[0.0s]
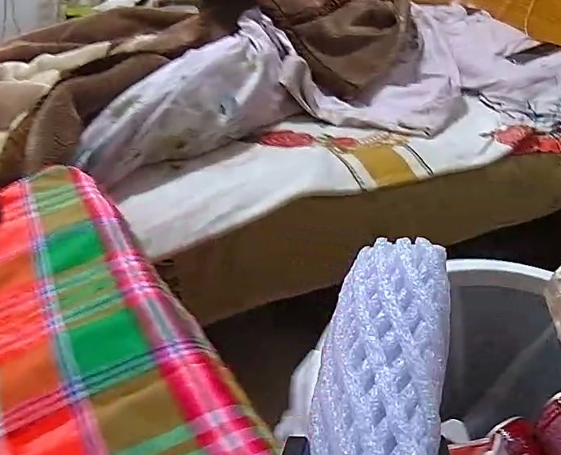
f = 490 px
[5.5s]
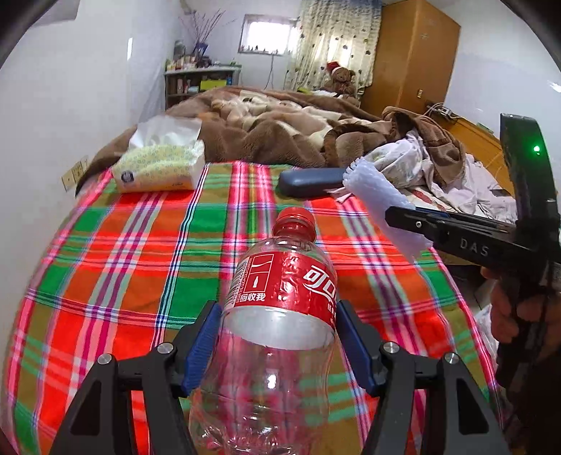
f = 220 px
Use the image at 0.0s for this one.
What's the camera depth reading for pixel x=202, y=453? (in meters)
0.203 metres

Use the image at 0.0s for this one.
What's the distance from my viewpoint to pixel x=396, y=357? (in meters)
0.108 metres

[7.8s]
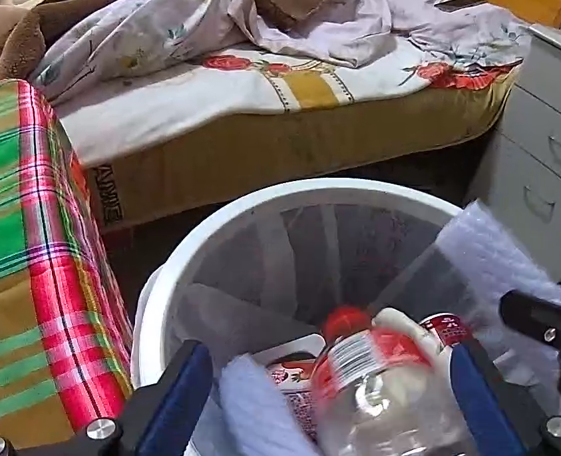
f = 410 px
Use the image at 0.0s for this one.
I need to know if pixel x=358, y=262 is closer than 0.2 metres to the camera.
Yep

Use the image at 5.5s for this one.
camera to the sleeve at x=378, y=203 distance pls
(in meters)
0.171 metres

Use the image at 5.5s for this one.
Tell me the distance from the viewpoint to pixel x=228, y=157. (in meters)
0.445 metres

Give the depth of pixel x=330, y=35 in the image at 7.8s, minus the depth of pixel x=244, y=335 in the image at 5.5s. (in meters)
0.721 metres

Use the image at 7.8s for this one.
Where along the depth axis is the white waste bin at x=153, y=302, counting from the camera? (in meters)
0.188 metres

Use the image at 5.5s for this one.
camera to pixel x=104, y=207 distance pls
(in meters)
0.254 metres

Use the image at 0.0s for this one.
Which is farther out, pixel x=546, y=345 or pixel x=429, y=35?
Pixel x=429, y=35

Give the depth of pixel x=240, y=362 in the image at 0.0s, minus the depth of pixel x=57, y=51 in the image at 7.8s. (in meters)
0.234 metres

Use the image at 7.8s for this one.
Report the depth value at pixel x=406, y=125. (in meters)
0.769 metres

